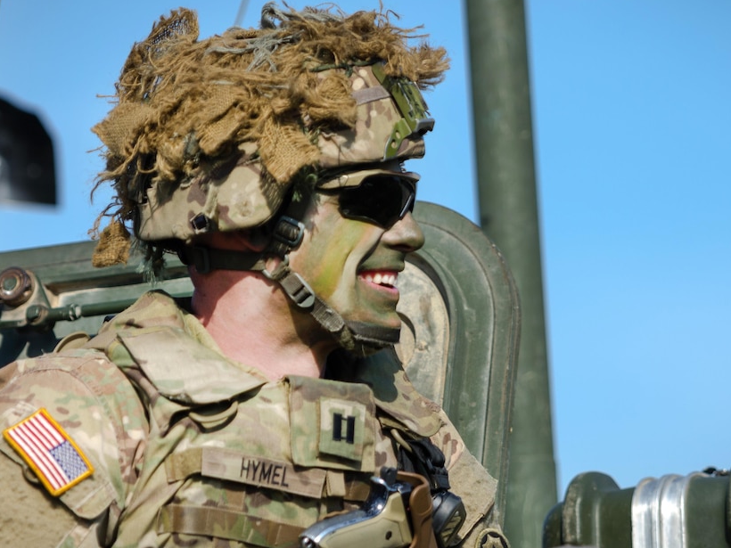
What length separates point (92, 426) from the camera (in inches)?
213

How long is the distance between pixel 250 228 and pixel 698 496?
1671 millimetres

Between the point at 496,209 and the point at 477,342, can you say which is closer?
the point at 477,342

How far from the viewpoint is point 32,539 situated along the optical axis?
16.8 ft

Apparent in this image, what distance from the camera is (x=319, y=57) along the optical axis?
643 cm

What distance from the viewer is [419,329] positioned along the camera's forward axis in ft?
27.1

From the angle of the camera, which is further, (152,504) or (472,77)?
(472,77)

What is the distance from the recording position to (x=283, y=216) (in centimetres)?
620

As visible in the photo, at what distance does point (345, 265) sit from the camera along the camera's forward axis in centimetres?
622

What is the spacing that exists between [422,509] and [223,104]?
1.10m

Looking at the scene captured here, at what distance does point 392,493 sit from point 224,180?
0.88m

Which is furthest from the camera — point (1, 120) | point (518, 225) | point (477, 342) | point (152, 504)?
point (1, 120)

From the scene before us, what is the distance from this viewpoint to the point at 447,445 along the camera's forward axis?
706 centimetres

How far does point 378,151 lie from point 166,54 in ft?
2.23

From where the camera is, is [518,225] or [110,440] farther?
[518,225]

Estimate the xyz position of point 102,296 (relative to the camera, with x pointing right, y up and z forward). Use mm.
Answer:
(-917, -78, 8543)

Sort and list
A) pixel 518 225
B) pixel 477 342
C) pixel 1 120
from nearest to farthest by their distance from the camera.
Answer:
pixel 477 342 < pixel 518 225 < pixel 1 120

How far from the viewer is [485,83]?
11.5 meters

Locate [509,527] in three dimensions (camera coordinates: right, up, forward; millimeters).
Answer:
(572, -1006, 9755)

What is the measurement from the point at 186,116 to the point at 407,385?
131cm

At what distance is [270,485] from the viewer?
558 cm

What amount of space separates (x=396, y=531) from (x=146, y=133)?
1200 millimetres

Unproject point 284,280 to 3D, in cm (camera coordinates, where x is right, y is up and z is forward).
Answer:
(-20, -2, 616)
